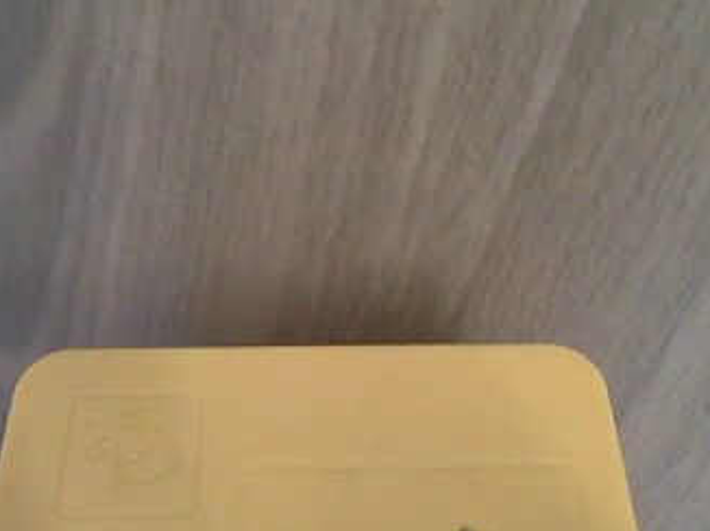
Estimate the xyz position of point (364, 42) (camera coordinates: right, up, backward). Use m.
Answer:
(0.001, 0.023, -0.093)

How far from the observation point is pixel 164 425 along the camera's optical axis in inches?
2.93

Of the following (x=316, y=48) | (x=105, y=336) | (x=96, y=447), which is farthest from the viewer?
(x=105, y=336)

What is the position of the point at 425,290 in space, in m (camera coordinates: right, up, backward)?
(0.009, -0.003, -0.109)

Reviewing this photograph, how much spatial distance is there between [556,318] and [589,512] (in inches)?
1.60

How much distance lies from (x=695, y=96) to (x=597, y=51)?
11 mm

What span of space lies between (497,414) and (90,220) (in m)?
0.060

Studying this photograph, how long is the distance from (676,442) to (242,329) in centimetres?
6.1

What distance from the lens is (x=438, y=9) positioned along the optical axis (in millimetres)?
91

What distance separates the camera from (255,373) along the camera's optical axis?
78 mm

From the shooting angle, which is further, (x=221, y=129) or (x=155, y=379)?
(x=221, y=129)

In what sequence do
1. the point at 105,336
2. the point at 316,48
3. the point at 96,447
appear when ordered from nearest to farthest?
the point at 96,447
the point at 316,48
the point at 105,336

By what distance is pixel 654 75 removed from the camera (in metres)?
0.092

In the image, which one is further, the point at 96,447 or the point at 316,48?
the point at 316,48

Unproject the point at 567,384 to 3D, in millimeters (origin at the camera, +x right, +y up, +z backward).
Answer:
(19, -11, -78)

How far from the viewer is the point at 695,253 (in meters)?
0.102

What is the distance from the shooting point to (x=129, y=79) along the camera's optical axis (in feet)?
0.324

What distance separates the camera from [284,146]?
0.331 feet

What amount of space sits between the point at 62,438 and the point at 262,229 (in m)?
0.042

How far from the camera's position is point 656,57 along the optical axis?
9.1cm

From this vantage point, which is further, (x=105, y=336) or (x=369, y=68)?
(x=105, y=336)

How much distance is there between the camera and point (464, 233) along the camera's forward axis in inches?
4.10
